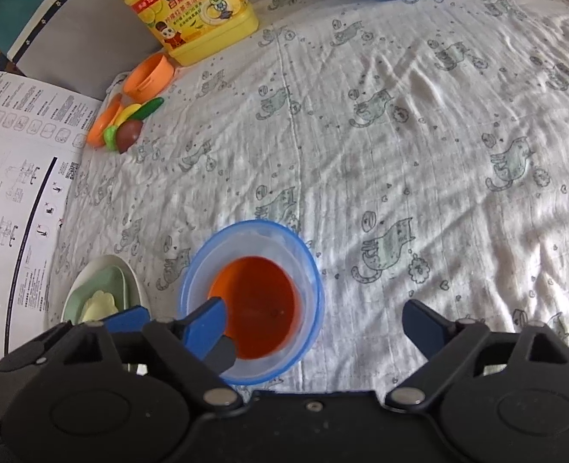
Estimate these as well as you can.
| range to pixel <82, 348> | 0.07 m. |
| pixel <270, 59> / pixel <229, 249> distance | 0.26 m. |
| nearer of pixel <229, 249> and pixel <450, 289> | Pixel <450, 289>. |
